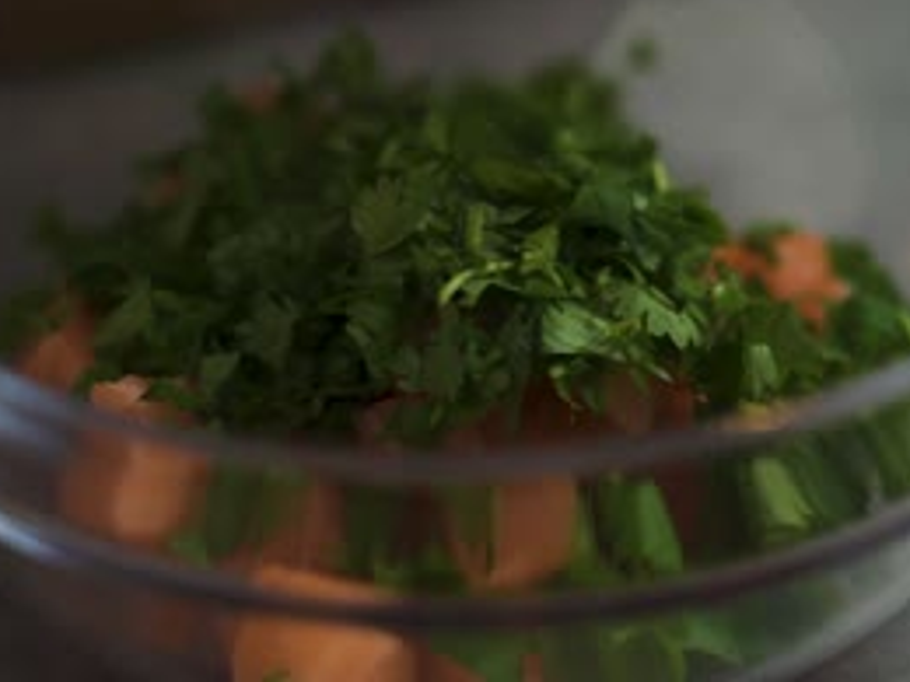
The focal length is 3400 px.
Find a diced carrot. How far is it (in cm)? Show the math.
Location: (134, 473)
Endpoints: (124, 379), (141, 547)
Span in the image = √((141 − 124)² + (547 − 379)²) = 169 px
Physical span ≈ 2.2 cm
Depth = focal length × physical span / span in the image = 3400 × 2.2 / 169 = 44.3 cm
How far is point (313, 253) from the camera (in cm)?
52.9
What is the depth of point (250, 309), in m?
0.52
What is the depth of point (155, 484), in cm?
44.1
